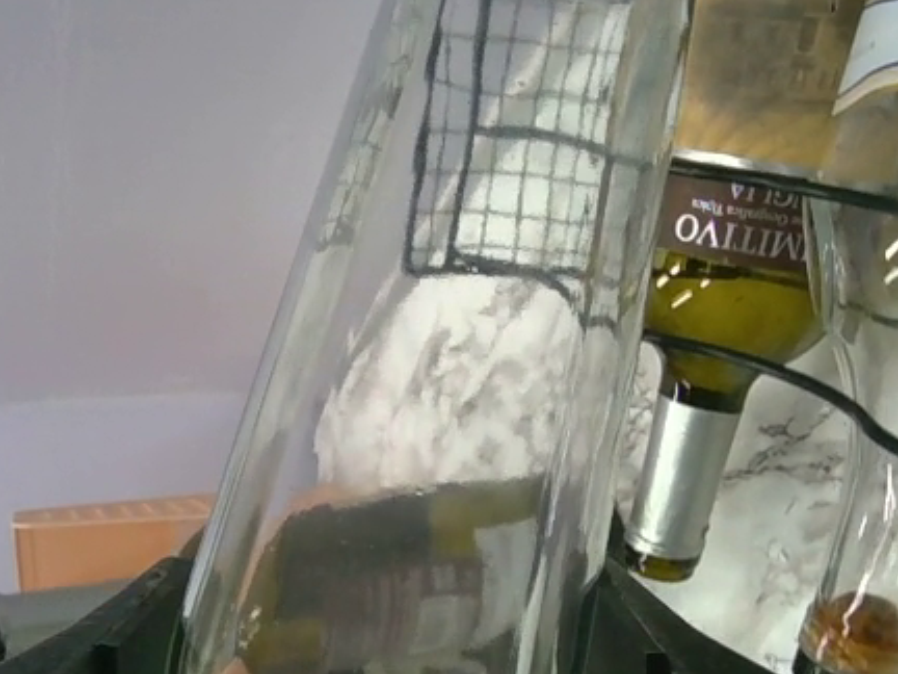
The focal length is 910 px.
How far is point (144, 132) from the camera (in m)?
0.491
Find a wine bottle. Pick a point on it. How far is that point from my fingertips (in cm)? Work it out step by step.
Where the fingertips would meet: at (393, 574), depth ≈ 14.9 cm
Wine bottle: at (391, 577), depth ≈ 12.2 cm
Ahead = object depth − fingertip depth = 12.2 − 14.9 = -2.7 cm
Right of the fingertips ≈ 0.1 cm
Down from the fingertips ≈ -0.3 cm
Distance = √(ahead² + right² + down²) = √((-2.7)² + 0.1² + (-0.3)²) = 2.7 cm
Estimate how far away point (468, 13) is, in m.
0.138
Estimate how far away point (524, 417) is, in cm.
13.0
